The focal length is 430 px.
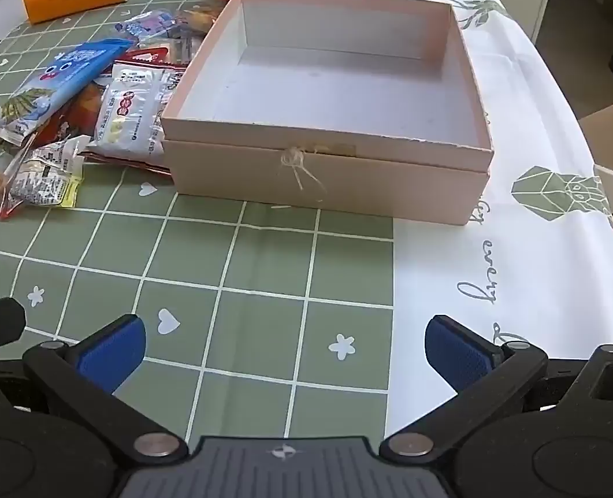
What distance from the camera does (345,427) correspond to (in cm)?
21.1

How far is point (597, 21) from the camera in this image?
6.709 feet

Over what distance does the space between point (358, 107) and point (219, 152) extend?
0.467ft

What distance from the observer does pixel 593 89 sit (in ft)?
5.35

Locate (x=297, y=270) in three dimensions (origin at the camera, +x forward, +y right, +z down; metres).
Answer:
(0.262, -0.006, 0.013)

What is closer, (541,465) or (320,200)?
(541,465)

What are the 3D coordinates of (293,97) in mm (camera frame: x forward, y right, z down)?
(351, -10, -128)

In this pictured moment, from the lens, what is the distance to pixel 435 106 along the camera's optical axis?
346 mm

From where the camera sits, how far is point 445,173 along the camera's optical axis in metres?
0.24

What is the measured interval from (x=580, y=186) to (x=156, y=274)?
1.031ft

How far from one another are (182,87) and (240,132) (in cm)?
6.6

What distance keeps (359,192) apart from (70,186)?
0.21 metres

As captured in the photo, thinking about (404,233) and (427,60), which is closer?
(404,233)

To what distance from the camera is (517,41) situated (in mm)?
393

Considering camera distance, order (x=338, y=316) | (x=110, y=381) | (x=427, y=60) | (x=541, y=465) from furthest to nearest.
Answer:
1. (x=427, y=60)
2. (x=338, y=316)
3. (x=110, y=381)
4. (x=541, y=465)

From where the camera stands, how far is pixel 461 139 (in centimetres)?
29.6

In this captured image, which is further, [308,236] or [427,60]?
[427,60]

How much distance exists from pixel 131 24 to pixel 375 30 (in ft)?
0.91

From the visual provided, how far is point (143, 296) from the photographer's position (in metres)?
0.25

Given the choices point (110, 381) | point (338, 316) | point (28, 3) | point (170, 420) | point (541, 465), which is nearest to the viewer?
point (541, 465)

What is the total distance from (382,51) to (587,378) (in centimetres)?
38.0

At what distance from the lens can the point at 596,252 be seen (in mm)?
254

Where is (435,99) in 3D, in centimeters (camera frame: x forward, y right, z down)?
(35.1, 11.5, -12.9)
